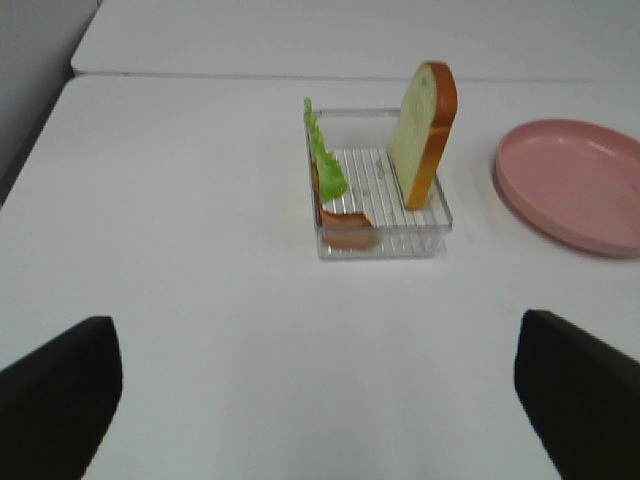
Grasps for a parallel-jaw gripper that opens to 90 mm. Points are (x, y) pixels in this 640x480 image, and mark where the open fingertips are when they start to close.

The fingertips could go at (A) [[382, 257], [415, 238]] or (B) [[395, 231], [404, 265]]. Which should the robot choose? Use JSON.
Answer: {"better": "B", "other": "slips"}

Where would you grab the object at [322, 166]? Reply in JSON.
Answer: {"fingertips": [[398, 96], [474, 112]]}

